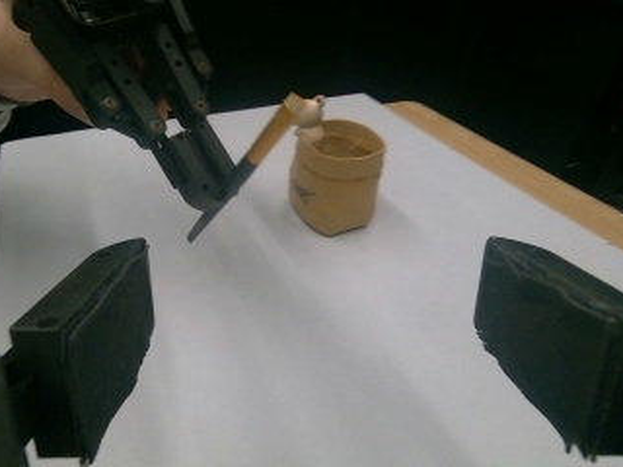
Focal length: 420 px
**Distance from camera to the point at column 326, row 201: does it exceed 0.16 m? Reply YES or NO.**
YES

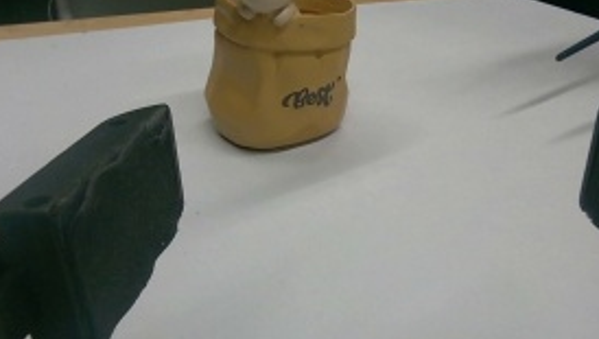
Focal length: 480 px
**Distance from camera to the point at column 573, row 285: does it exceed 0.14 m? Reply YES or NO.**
YES

